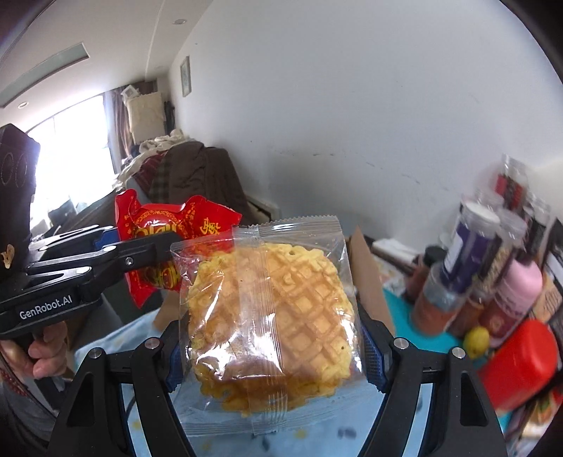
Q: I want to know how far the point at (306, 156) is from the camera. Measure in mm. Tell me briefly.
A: Looks like 690 millimeters.
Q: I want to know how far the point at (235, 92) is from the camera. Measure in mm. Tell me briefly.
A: Looks like 899 millimeters.
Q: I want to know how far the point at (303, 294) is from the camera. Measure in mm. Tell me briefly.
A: Looks like 88 millimeters.
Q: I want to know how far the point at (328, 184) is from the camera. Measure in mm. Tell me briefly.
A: Looks like 653 millimeters.
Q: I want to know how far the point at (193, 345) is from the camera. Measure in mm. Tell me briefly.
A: Looks like 74 millimeters.
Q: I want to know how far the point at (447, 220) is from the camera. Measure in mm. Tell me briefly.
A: Looks like 366 millimeters.
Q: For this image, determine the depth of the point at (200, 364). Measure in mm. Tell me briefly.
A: About 70 millimeters.
